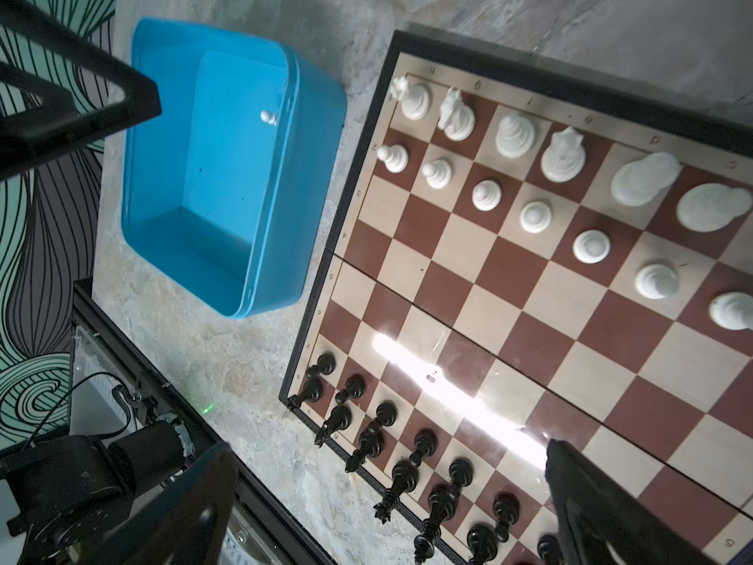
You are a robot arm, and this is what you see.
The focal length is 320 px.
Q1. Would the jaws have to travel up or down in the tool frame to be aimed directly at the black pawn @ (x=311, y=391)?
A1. Down.

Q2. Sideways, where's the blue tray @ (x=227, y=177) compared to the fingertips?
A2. Left by 15.5 centimetres.

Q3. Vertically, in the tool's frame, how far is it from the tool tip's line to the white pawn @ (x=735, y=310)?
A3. Up by 1.2 centimetres.

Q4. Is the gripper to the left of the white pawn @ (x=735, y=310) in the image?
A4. Yes.

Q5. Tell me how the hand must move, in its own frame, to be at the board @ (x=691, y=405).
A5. Right by 15.0 centimetres, down by 3.5 centimetres, forward by 5.0 centimetres.

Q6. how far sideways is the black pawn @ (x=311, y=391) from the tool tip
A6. Left by 6.0 centimetres.

